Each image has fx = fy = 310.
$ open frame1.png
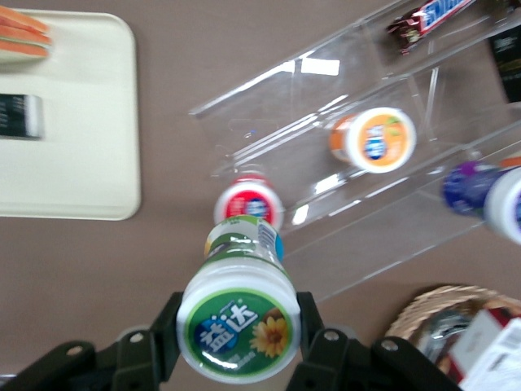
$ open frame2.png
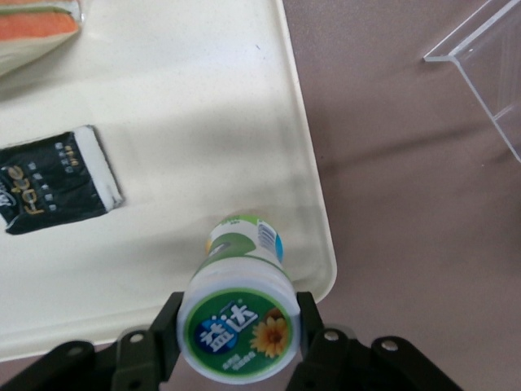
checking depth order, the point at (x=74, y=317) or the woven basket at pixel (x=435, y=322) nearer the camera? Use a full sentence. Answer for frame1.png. In the comparison between the point at (x=74, y=317) and the woven basket at pixel (x=435, y=322), the closer to the camera is the woven basket at pixel (x=435, y=322).
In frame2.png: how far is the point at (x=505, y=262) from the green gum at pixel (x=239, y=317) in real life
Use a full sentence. The distance of the green gum at pixel (x=239, y=317) from the point at (x=505, y=262) is about 21.2 cm.
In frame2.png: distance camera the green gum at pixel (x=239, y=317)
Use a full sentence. The estimated depth of the green gum at pixel (x=239, y=317) from the camera is 13.0 cm.
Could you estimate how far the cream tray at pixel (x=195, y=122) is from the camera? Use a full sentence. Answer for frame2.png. From the lens, the cream tray at pixel (x=195, y=122) is about 19.9 cm away.
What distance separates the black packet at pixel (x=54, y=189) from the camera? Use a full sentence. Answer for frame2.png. From the lens, the black packet at pixel (x=54, y=189) is about 18.7 cm away.
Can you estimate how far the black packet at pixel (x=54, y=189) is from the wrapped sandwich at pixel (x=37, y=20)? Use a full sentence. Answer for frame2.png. The estimated distance from the black packet at pixel (x=54, y=189) to the wrapped sandwich at pixel (x=37, y=20) is 9.0 cm.
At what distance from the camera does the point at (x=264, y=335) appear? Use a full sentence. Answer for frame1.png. In camera coordinates, the point at (x=264, y=335) has a depth of 13.3 cm.
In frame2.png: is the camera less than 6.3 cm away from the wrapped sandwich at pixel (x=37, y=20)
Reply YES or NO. NO
